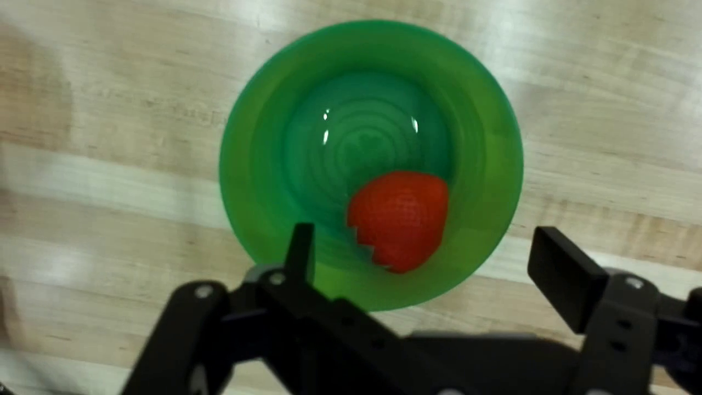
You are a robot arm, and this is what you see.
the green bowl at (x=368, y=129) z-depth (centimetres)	19.4
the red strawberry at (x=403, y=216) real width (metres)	0.043
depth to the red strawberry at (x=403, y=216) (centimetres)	16.9
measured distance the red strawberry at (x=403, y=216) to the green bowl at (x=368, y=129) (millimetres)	50
